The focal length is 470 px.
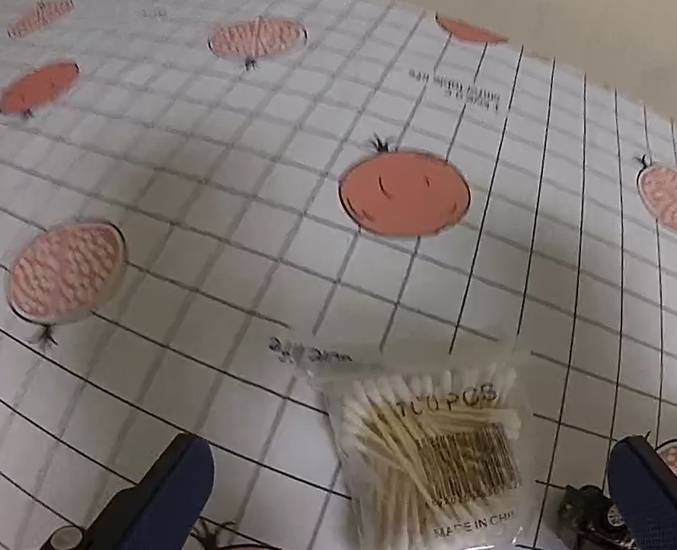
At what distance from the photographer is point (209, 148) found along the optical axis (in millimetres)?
250

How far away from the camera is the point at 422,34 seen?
32.8 cm

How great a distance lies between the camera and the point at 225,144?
25.2 cm

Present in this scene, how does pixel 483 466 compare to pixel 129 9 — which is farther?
pixel 129 9

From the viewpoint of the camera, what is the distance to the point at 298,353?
0.193 m

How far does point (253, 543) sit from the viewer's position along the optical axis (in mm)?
153

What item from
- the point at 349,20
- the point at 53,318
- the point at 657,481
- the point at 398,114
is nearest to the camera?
the point at 657,481

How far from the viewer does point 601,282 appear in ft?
0.732

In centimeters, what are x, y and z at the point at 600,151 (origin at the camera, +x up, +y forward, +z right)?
(8.9, 28.0, 17.8)

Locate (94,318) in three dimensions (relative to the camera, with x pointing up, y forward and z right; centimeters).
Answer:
(-1.8, 19.5, -11.3)

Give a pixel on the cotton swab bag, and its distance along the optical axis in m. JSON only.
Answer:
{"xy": [437, 461], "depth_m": 0.147}

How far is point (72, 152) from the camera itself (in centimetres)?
24.5

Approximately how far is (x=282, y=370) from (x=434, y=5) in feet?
1.282

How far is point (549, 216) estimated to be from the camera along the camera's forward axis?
24.3 cm

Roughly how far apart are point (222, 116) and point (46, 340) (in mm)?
159

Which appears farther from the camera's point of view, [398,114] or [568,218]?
[398,114]

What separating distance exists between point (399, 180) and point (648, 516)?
0.204 metres

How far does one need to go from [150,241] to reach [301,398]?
0.353 feet
